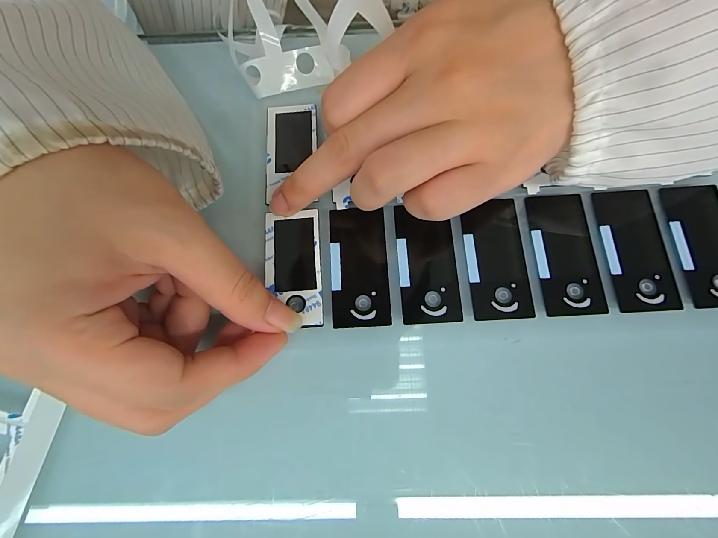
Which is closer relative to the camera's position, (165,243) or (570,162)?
(165,243)

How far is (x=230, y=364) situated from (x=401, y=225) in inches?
3.88

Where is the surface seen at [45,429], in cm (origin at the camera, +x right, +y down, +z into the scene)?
(-14.0, 7.2, 14.3)

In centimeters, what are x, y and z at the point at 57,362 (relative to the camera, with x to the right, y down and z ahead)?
(-8.5, 2.7, 9.1)

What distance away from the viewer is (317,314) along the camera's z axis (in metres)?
0.148

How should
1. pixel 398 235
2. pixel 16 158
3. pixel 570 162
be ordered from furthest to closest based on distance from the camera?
1. pixel 398 235
2. pixel 570 162
3. pixel 16 158

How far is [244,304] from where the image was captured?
124 mm

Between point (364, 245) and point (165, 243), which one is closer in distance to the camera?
point (165, 243)

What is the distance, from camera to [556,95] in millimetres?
116

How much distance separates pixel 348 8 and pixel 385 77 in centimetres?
3.9

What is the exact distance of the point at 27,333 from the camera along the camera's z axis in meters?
0.086

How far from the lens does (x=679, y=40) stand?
0.329 ft

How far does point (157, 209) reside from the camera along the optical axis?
0.355ft

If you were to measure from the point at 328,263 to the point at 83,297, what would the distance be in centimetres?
9.2

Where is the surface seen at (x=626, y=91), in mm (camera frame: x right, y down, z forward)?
(91, -61, 109)

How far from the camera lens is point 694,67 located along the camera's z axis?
0.102 metres

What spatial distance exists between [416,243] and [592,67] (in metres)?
0.090

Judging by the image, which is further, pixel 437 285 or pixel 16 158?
pixel 437 285

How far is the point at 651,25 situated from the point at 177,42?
0.739ft

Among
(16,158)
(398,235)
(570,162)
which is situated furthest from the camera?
(398,235)

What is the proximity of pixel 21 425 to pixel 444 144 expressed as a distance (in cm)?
21.3

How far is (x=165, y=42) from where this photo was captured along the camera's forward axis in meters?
0.187

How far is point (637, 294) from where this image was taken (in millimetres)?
147
